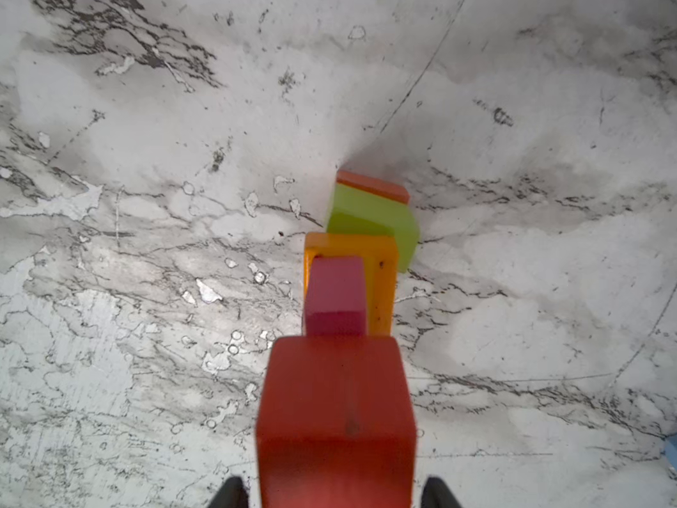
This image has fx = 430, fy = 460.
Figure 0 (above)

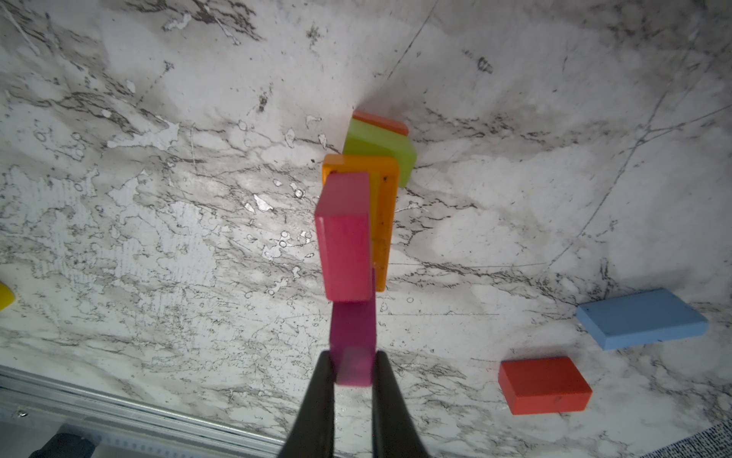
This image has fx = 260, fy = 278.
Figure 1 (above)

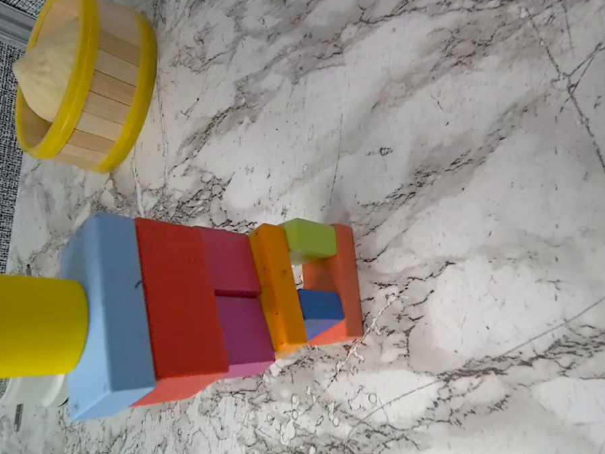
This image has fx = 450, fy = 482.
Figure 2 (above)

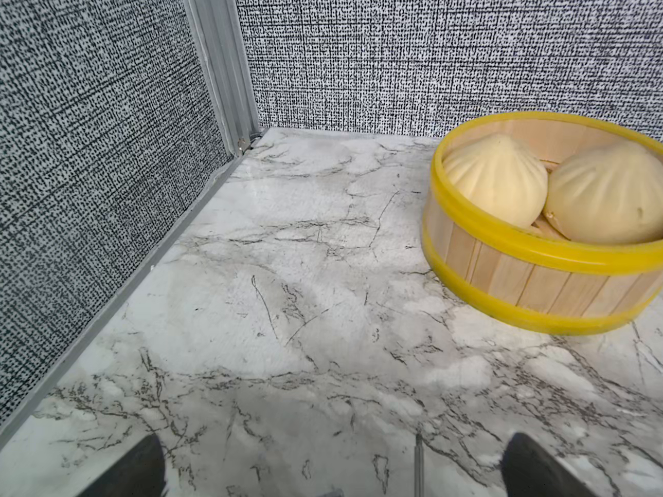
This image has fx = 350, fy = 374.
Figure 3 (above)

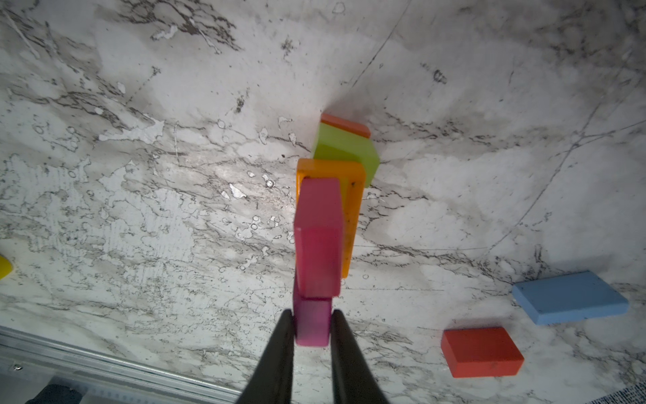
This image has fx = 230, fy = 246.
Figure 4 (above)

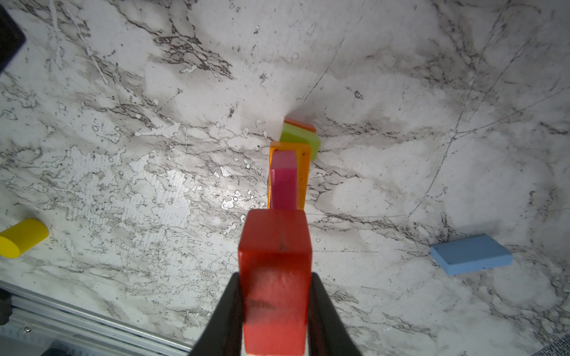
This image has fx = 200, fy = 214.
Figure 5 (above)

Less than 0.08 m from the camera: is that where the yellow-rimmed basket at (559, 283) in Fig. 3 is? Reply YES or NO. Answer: NO.
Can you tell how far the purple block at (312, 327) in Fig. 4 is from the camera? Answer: 0.087 m.
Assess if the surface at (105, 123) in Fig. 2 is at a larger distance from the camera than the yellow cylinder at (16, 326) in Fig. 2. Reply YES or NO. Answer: YES.
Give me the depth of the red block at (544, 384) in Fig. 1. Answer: 0.218 m.
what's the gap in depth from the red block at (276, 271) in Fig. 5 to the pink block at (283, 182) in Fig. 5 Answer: 0.032 m.
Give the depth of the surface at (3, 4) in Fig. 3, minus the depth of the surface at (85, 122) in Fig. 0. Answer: 0.064 m.
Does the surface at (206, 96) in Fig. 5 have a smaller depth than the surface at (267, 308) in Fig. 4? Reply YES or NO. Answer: YES.
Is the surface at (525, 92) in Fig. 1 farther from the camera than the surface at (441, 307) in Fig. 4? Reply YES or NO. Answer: NO.
